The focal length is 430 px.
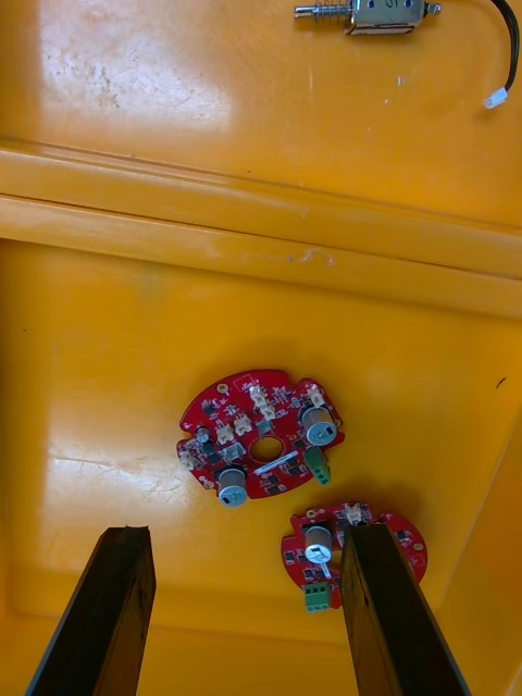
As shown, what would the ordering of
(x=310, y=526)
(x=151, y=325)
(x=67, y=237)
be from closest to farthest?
(x=67, y=237), (x=151, y=325), (x=310, y=526)

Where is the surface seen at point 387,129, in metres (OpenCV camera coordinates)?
(0.065, -0.099, 0.202)

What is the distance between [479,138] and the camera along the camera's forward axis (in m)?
0.203

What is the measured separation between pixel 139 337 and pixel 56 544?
159 millimetres

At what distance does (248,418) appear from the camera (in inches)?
9.19

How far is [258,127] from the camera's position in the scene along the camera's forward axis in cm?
20.1

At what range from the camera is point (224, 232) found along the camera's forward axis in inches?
6.02

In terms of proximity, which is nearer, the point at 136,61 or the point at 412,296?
the point at 412,296

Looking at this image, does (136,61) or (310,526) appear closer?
(136,61)

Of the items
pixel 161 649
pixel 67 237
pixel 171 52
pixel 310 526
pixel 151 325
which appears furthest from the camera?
pixel 161 649

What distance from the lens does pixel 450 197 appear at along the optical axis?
0.695 ft

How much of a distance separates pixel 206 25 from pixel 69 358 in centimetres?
17.7

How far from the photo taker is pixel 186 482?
0.263m

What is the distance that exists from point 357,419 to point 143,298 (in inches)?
5.50

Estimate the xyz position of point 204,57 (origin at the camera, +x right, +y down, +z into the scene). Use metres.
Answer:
(-0.021, -0.127, 0.191)

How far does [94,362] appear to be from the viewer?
237 mm

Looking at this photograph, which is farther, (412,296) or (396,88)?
(396,88)

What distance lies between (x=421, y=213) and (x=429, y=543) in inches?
8.41

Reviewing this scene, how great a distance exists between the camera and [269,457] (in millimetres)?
254

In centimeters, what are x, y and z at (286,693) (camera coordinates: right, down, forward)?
(2.5, 24.5, 29.0)

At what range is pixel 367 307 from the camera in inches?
8.96

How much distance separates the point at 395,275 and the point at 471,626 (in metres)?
0.253

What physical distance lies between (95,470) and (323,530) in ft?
0.476
